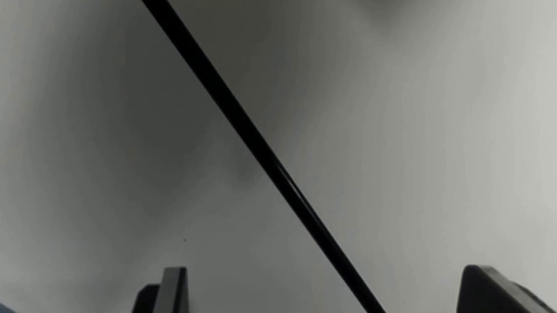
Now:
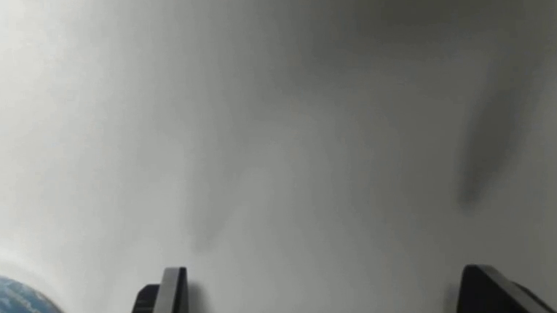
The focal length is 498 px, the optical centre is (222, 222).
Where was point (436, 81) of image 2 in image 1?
[51, 184]
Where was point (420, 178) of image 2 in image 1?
[10, 277]
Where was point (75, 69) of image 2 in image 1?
out of view
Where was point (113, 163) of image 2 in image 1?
out of view
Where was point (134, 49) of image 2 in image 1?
out of view
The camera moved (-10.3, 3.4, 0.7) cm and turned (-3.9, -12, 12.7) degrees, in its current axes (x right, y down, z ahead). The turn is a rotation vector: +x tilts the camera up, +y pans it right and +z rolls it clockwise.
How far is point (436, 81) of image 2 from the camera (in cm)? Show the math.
In image 1: (51, 184)
Lens distortion: small
With the camera's turn undone = (51, 184) rotated by (3.9, 12, -12.7) degrees = (152, 178)
Parallax in x = 152 − 436 = -284 px
Pixels from centre = 152 − 222 = -70 px
Depth = (focal length × move right − pixels from centre × move ahead) / parallax = (498 × (-10.3) − (-70) × 0.7) / (-284) = (-5129.4 − (-49)) / (-284) = -5080.4 / (-284) = 17.9 cm
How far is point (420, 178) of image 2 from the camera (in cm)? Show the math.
In image 1: (10, 277)
Lens distortion: small
With the camera's turn undone = (10, 277) rotated by (3.9, 12, -12.7) degrees = (137, 272)
Parallax in x = 137 − 420 = -283 px
Pixels from centre = 137 − 222 = -85 px
Depth = (focal length × move right − pixels from centre × move ahead) / parallax = (498 × (-10.3) − (-85) × 0.7) / (-283) = (-5129.4 − (-59.5)) / (-283) = -5069.9 / (-283) = 17.9 cm
